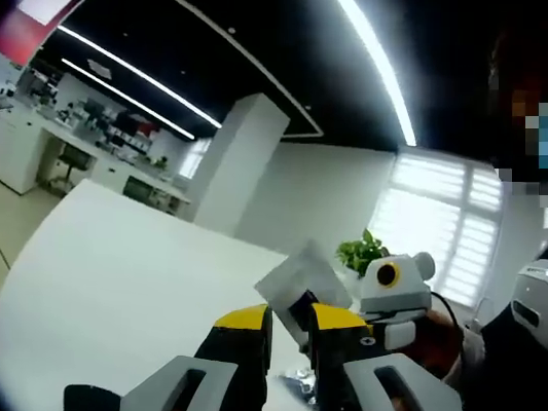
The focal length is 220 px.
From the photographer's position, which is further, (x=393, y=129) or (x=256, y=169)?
(x=256, y=169)

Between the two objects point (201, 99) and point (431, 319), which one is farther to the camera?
point (201, 99)

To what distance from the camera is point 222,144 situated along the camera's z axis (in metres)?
3.021

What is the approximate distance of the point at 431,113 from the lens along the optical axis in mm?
1935

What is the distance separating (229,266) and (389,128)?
2.868 meters

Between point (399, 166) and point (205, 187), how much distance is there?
2708 mm

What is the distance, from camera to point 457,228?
1909 mm

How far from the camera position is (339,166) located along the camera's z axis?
329.8cm

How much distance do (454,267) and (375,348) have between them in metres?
2.734

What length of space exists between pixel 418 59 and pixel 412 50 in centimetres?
10.8

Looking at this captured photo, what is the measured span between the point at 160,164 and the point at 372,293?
5.291 metres

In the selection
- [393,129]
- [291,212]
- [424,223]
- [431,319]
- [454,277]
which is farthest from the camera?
[291,212]

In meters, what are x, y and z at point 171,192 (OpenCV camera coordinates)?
(-1.235, -0.154, 2.413)

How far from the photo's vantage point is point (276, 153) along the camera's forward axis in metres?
4.391

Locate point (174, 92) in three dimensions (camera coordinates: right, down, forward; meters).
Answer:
(-2.176, -2.403, 3.890)

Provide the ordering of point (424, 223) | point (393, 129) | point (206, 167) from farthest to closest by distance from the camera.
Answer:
point (206, 167), point (393, 129), point (424, 223)

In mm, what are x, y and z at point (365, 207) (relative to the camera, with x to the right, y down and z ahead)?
(1245, 21, 2796)

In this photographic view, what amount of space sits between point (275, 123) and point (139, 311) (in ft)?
10.854

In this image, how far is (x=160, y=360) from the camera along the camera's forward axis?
0.552 ft

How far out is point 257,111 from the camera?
299.2cm

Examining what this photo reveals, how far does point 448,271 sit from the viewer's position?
181.6cm

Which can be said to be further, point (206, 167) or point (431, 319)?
point (206, 167)

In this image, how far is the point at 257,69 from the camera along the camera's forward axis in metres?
2.566
